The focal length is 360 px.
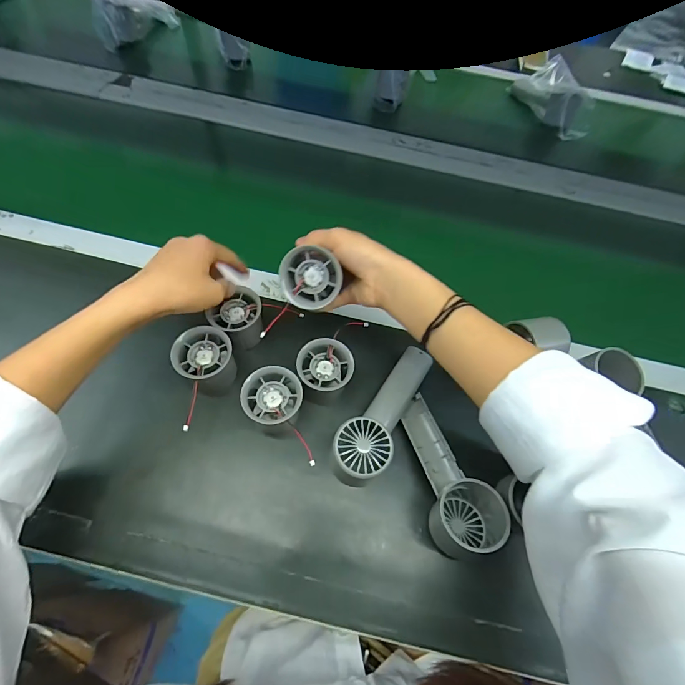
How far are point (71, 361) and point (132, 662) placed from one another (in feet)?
2.36

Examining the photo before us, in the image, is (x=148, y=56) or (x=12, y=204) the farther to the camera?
(x=148, y=56)

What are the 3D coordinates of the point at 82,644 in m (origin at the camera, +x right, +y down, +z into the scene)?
(-0.373, 0.432, 0.518)

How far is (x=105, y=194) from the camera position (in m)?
0.70

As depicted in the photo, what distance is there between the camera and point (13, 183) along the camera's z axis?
57.1cm

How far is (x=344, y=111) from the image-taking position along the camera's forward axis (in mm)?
906

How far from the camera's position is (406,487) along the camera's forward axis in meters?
0.36

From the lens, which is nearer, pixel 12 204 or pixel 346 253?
pixel 346 253

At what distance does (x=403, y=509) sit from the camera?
35.4 centimetres

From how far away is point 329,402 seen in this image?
400 millimetres

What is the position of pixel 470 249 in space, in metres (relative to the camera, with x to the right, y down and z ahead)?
(0.305, -0.222, 0.860)

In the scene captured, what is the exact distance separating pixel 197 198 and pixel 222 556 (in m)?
0.82

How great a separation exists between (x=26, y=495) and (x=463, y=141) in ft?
3.25

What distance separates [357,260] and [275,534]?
10.08 inches

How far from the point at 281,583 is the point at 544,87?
94.9cm

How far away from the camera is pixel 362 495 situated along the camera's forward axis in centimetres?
35.2

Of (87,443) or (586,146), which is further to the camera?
(586,146)

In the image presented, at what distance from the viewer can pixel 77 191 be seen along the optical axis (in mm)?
662

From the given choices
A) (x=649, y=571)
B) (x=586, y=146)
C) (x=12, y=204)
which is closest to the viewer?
(x=649, y=571)

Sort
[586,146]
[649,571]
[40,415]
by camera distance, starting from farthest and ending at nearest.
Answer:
[586,146]
[40,415]
[649,571]

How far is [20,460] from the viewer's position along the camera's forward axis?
0.801 feet

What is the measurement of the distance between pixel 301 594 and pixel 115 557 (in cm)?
16.1

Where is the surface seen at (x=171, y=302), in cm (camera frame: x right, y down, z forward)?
(-14.0, -3.3, 29.7)
